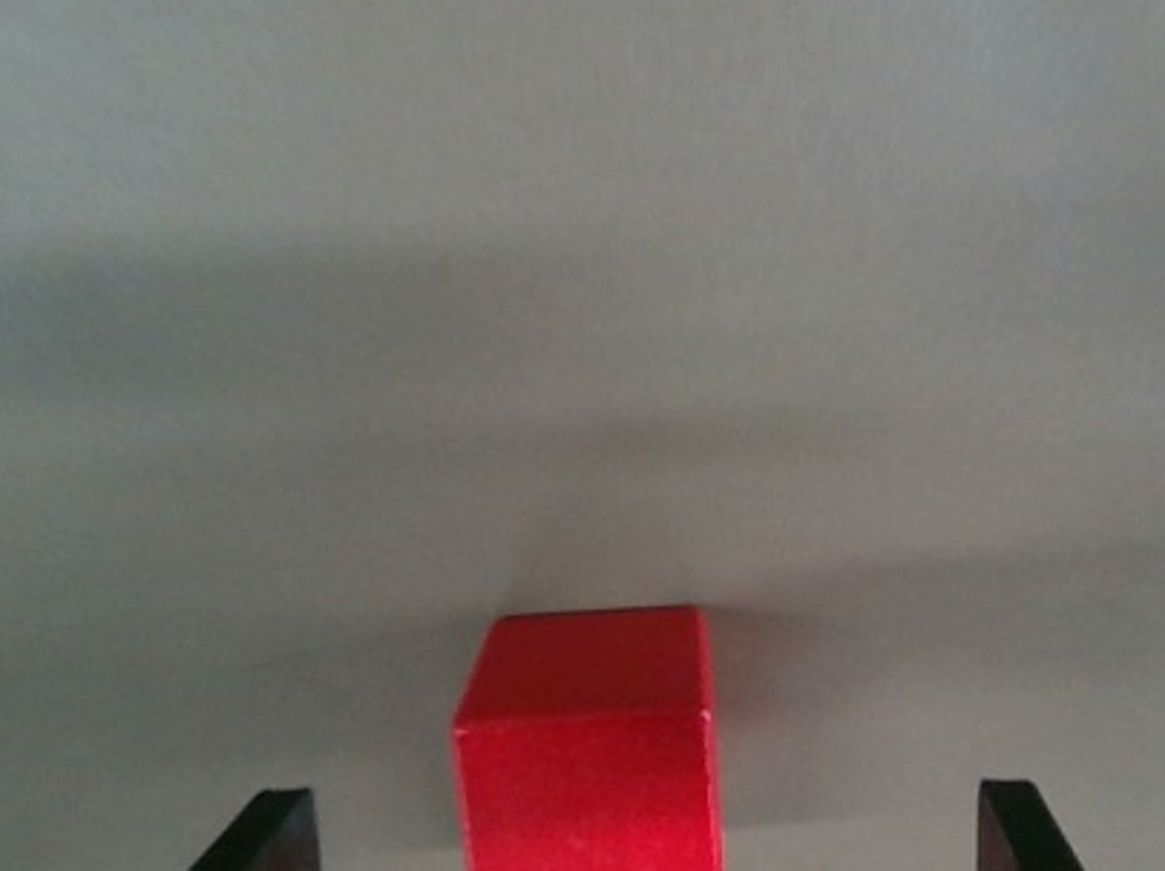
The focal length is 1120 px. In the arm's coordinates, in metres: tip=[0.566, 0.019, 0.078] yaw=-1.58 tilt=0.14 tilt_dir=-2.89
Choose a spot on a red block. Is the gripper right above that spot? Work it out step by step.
Red block: at (585, 720)
Spot straight below the gripper: (665, 580)
Error right in the picture ~ -0.015 m
Error up in the picture ~ -0.009 m
Picture right, in the arm's axes = (cos(yaw), sin(yaw)) = (cos(-1.58), sin(-1.58)) = (-0.009, -1.000)
Picture up, in the arm's axes = (-sin(yaw), cos(yaw)) = (1.000, -0.009)
Move = error right * picture right + error up * picture up = -0.015 * (-0.009, -1.000) + (-0.009) * (1.000, -0.009) = (-0.009, 0.015) m
New position = tip + move = (0.566, 0.019) + (-0.009, 0.015) = (0.557, 0.034) m
Length of the move = sqrt((-0.009)**2 + 0.015**2) = 0.017 m
Lined up (within 0.02 m)? 0.017 < 0.02, so yes
